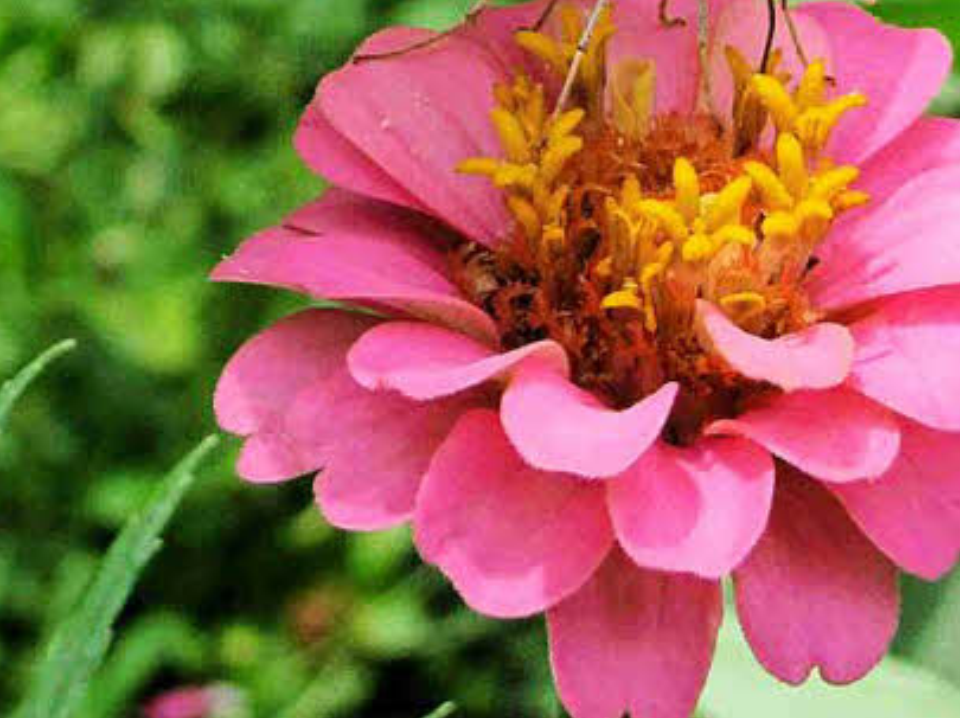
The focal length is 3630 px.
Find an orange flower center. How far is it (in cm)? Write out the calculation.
Pixel: (657, 216)
Edge pixels: (468, 280), (854, 169)
Span in pixels = sqrt((854 - 468)^2 + (280 - 169)^2) = 402 px
Physical span: about 2.4 cm
Distance = focal length * physical span / span in pixels = 3630 * 2.4 / 402 = 21.7 cm
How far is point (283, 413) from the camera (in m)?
0.202
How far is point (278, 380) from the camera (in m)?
0.204
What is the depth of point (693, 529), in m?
0.189
